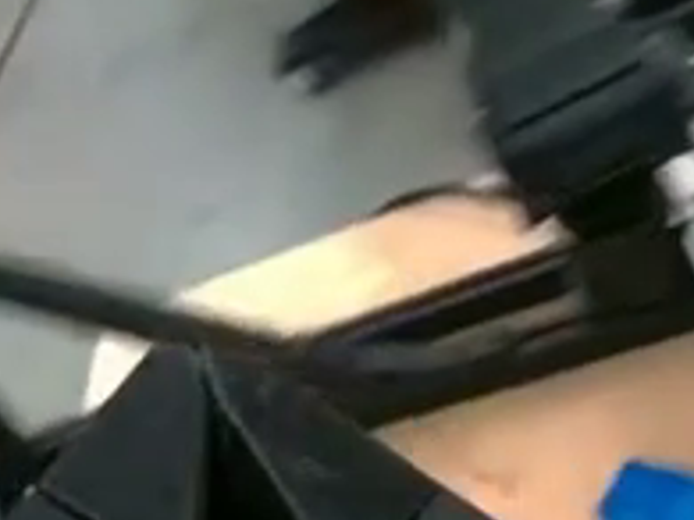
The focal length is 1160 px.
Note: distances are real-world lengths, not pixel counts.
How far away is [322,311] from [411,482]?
64.3cm

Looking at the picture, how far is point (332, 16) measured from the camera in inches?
110.08

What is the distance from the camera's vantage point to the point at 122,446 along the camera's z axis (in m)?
0.080

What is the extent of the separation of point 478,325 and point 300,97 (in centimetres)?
223.1

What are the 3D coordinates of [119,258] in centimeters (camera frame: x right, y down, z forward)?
(-53.2, -0.2, 263.4)

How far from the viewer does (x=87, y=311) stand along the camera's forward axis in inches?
23.08

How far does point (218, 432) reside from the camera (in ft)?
0.289

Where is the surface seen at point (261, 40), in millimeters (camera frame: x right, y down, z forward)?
(-243, -603, 3171)

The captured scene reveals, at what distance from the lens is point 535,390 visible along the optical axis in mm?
609

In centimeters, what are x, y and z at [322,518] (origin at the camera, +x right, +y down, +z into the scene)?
(-0.2, 1.6, 7.2)

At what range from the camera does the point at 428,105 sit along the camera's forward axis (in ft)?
8.280

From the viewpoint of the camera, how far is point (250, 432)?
85 millimetres

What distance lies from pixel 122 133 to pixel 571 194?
8.895ft

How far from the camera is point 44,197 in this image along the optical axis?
3064mm

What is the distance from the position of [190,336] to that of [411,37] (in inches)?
86.58

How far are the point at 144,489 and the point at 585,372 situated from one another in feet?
1.787

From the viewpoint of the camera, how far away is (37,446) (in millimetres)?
665
